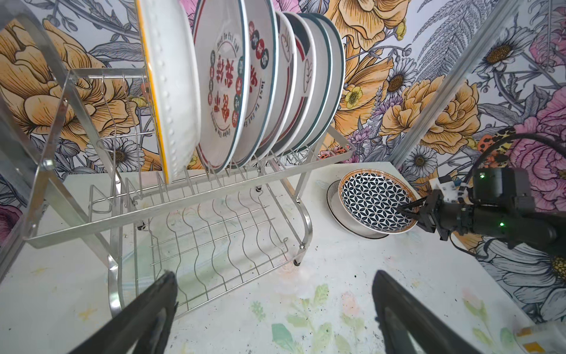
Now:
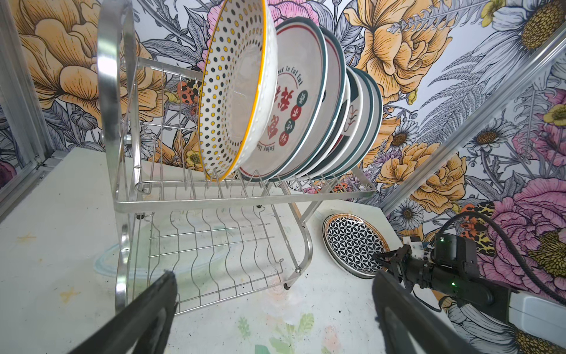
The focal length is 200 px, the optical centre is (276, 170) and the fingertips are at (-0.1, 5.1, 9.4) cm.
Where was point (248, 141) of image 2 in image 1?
[168, 134]
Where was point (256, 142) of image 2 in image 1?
[194, 130]
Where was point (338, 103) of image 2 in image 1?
[275, 60]
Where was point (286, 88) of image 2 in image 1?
[228, 60]
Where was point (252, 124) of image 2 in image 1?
[162, 113]
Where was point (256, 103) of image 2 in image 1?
[156, 88]
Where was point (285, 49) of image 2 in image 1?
[218, 13]
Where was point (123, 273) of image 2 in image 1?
[116, 288]
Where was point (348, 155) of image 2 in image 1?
[314, 118]
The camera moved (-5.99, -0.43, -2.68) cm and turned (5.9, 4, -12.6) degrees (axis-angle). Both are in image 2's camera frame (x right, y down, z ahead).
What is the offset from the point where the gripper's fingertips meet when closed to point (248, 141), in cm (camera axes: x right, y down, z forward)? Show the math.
Same point in image 1: (168, 134)
Lens distortion: small
Without the rotation = (168, 134) rotated by (-5.9, -4, 12.6) degrees = (160, 129)
Parallax in x = 160 − 248 = -88 px
Pixels from centre = 160 − 276 = -116 px
Depth = (focal length × move right − pixels from centre × move ahead) / parallax = (200 × (-5.99) − (-116) × (-2.68)) / (-88) = (-1198 − 310.88) / (-88) = -1508.88 / (-88) = 17.1 cm
Right of the camera = (x − centre x) × depth / focal length = (248 − 276) × 17.1 / 200 = -2.4 cm
Down from the camera = (y − centre y) × depth / focal length = (141 − 170) × 17.1 / 200 = -2.5 cm
Offset = (right, down, depth) − fingertips = (-2.4, -2.5, 17.1) − (-0.1, 5.1, 9.4) = (-2.3, -7.6, 7.7) cm
Would closing now pinch that exact spot? no
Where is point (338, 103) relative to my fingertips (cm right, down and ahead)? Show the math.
Same point in image 1: (275, 60)
Lens distortion: small
Without the rotation = (275, 60) rotated by (-5.9, -4, 12.6) degrees = (282, 86)
Parallax in x = 282 − 338 = -56 px
Pixels from centre = 282 − 276 = 6 px
Depth = (focal length × move right − pixels from centre × move ahead) / parallax = (200 × (-5.99) − 6 × (-2.68)) / (-56) = (-1198 − (-16.08)) / (-56) = -1181.92 / (-56) = 21.1 cm
Right of the camera ≈ 6.6 cm
Down from the camera ≈ -6.6 cm
Offset = (right, down, depth) − fingertips = (6.6, -6.6, 21.1) − (-0.1, 5.1, 9.4) = (6.7, -11.7, 11.7) cm
Would closing now pinch that exact spot? no
